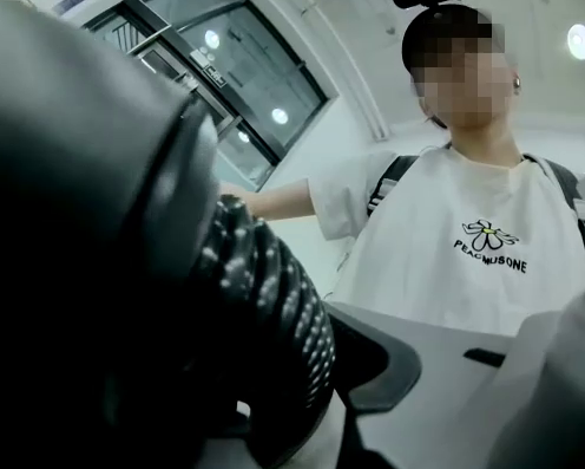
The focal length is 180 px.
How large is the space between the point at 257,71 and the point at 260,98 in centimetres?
51.2

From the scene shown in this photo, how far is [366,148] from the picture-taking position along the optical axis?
142.74 inches

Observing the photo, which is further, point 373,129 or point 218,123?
point 373,129

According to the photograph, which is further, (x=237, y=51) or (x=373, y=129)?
(x=373, y=129)

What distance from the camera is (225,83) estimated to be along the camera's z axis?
5.941ft

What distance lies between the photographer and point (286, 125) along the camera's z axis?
2779mm

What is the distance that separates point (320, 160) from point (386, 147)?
167.7cm

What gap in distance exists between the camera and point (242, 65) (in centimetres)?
201.7

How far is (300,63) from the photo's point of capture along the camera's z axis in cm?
249.7

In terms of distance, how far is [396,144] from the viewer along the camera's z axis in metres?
3.099

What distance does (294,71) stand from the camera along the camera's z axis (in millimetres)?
2568

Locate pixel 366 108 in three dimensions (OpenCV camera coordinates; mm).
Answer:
(1585, -2595, 3053)

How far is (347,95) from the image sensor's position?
293.9cm

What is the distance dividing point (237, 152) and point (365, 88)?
277.3cm

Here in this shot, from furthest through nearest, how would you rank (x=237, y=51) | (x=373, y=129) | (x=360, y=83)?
(x=373, y=129) > (x=360, y=83) > (x=237, y=51)

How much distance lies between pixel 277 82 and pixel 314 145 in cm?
135.9

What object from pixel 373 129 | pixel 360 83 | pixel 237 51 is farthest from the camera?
pixel 373 129

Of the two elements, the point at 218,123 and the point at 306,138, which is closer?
the point at 218,123

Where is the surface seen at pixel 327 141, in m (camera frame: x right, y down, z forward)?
(0.629, -1.627, 2.853)

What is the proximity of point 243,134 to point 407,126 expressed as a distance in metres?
3.419

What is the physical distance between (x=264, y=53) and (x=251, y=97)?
3.237 ft

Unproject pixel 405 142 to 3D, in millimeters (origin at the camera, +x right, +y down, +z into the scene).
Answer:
(2298, -1794, 2987)

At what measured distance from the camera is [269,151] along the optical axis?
2585 mm
